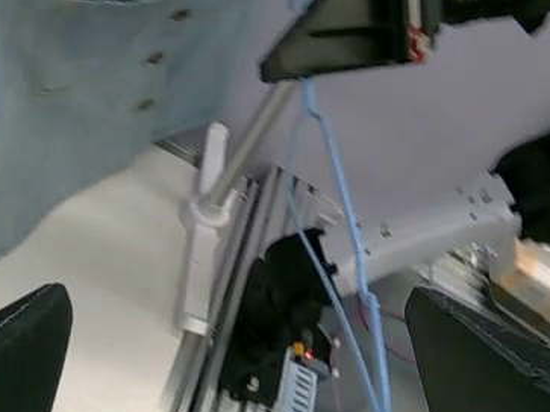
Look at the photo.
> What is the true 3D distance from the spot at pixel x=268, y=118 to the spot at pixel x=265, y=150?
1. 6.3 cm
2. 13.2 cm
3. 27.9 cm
3. 27.9 cm
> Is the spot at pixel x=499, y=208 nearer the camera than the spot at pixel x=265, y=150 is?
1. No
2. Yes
2. Yes
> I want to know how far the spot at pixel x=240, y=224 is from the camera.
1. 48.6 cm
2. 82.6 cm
2. 82.6 cm
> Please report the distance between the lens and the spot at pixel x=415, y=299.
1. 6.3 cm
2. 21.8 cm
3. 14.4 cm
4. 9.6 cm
3. 14.4 cm
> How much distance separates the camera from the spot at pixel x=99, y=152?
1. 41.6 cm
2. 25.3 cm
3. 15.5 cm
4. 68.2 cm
4. 68.2 cm
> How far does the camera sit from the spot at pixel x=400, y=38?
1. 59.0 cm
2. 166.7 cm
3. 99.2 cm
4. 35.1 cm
4. 35.1 cm
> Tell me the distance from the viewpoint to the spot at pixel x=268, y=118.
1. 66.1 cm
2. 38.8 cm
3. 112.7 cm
1. 66.1 cm
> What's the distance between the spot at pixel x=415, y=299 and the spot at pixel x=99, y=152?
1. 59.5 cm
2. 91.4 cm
1. 59.5 cm
